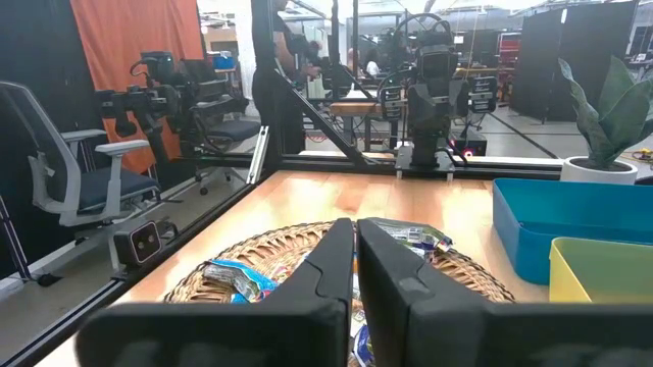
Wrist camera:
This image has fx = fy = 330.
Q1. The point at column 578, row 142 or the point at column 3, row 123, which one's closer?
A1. The point at column 3, row 123.

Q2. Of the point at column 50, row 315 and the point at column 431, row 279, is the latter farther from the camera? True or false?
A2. False.

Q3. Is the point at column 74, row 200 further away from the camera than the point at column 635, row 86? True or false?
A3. True.

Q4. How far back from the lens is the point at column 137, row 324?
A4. 0.03 m.

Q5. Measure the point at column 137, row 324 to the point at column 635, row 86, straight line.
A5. 0.63 m.

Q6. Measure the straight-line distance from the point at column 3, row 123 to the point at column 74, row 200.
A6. 0.60 m.

